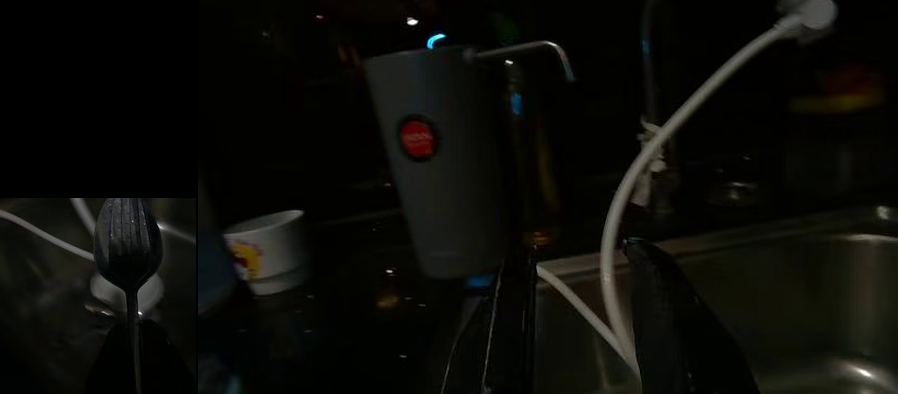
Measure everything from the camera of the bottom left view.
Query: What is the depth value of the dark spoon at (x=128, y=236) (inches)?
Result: About 4.9 in.
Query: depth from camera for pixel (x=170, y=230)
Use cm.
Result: About 49.8 cm.
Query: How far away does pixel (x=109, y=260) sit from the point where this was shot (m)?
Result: About 0.125 m.
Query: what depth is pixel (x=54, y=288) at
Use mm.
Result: About 387 mm.
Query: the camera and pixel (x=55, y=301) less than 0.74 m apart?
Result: Yep.
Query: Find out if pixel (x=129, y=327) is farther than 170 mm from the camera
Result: Nope.
